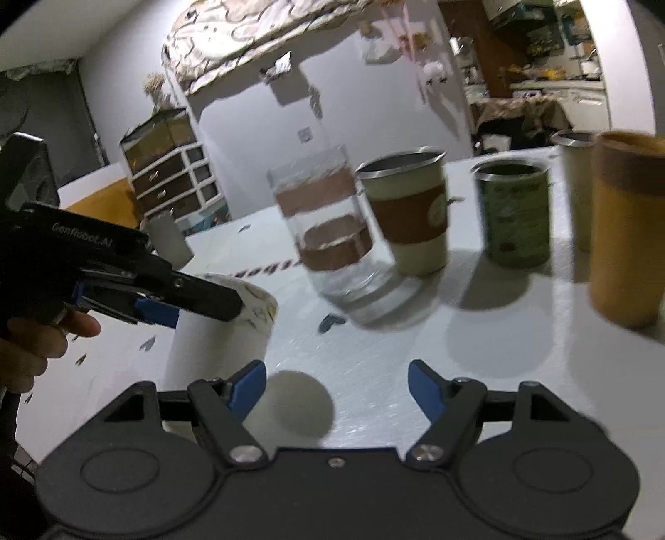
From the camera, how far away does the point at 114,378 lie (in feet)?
0.969

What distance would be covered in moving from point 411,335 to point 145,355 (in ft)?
1.014

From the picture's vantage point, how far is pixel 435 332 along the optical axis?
21.3cm

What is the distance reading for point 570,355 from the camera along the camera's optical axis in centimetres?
15.0

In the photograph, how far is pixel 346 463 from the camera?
0.055 meters

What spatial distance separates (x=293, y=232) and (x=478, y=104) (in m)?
1.115

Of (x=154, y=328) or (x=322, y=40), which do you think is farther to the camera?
(x=322, y=40)

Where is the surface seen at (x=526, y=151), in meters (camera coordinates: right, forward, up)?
(0.409, 0.534, 0.300)

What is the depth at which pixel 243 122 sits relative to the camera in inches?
45.50

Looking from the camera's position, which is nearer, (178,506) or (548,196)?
(178,506)

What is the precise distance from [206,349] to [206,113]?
54.64 inches

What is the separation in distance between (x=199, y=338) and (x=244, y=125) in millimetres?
1292

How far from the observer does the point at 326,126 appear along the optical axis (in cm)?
113.3

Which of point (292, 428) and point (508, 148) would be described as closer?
point (292, 428)

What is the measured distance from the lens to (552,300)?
19.2 centimetres

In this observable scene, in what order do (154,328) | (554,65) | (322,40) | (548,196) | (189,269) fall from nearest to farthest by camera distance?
(548,196) → (154,328) → (189,269) → (322,40) → (554,65)

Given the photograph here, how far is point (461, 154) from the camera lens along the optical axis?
111.0 cm

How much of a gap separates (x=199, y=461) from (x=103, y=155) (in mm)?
1928

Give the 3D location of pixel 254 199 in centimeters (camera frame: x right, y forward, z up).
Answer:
(-39.1, 135.2, 41.5)

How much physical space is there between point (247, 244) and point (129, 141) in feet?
3.707

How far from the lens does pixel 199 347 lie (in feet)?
0.503

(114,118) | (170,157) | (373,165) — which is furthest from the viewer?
(114,118)

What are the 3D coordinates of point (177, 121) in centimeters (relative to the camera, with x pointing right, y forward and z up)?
(-70.4, 107.0, 73.1)
